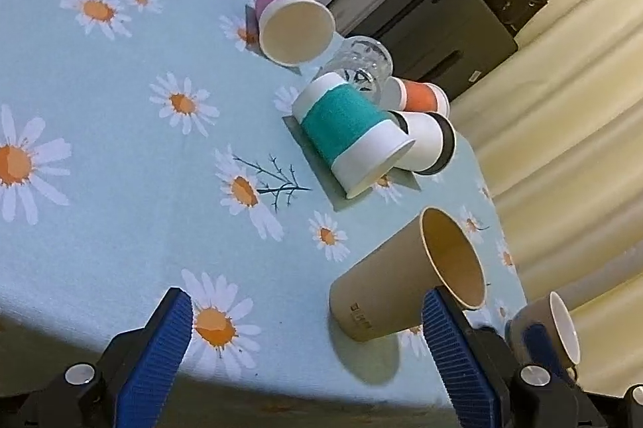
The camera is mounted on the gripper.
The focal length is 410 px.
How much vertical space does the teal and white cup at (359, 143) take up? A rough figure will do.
0.07 metres

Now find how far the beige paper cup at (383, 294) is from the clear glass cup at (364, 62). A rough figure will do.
0.24 metres

